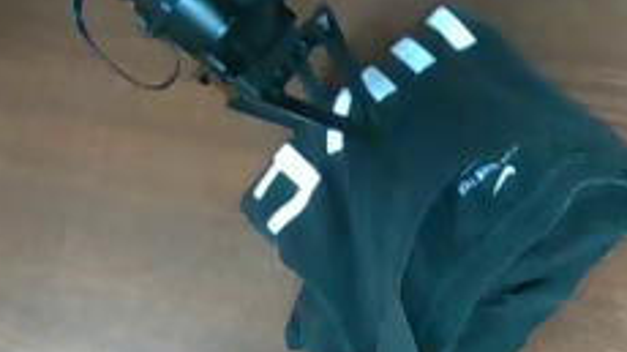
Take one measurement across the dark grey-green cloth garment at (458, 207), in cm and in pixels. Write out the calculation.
Physical size ≈ 21.7 cm
Edge pixels: (303, 348), (574, 103)
Size in the image = sqrt((574 - 303)^2 + (348 - 103)^2) = 365 px
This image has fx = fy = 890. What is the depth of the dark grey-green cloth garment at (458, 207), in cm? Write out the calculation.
Distance = focal length * physical size / size in the image = 890 * 21.7 / 365 = 52.9 cm
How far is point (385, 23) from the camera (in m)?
0.633
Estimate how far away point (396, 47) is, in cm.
56.8
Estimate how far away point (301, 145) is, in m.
0.566
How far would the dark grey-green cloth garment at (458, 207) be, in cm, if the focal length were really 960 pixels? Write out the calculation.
Distance = focal length * physical size / size in the image = 960 * 21.7 / 365 = 57.1 cm
